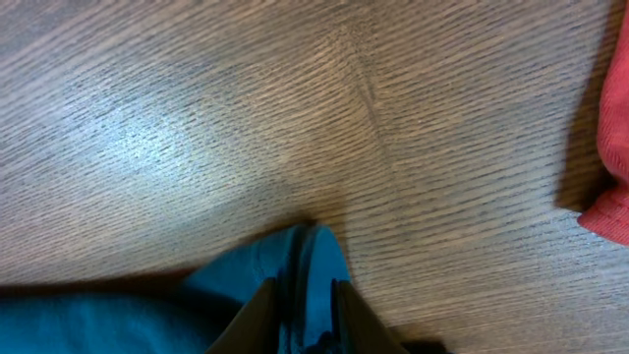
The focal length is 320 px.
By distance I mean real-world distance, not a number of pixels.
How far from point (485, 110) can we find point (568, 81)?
28 mm

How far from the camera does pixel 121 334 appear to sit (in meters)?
0.17

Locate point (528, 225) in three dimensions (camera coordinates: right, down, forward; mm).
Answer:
(90, 21, 131)

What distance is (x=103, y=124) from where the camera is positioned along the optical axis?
143mm

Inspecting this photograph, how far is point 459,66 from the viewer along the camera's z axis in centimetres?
11.5

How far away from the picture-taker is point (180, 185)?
5.83 inches

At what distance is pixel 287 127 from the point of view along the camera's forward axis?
5.18 inches

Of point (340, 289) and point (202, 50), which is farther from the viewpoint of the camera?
point (202, 50)

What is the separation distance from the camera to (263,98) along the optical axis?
0.423 feet

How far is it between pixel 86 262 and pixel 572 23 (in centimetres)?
24.1

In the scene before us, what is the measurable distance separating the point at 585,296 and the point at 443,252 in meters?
0.06

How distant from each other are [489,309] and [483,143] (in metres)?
0.08

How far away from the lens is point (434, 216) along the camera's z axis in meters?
0.14

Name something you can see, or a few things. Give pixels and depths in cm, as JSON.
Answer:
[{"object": "table", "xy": [294, 117], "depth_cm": 13.0}]

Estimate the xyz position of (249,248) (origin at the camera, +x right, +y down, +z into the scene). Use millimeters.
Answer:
(-30, 34, 152)

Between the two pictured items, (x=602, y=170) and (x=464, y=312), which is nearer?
(x=602, y=170)

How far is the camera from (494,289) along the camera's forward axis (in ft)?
0.47
